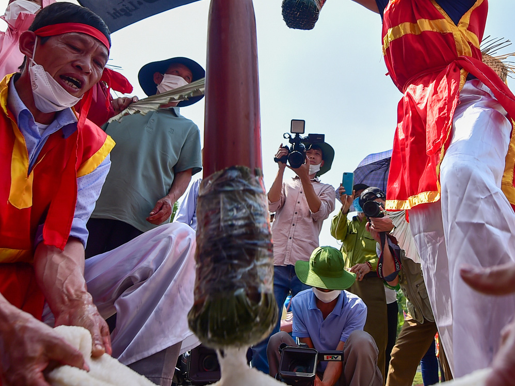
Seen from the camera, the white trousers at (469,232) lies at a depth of 196 centimetres.
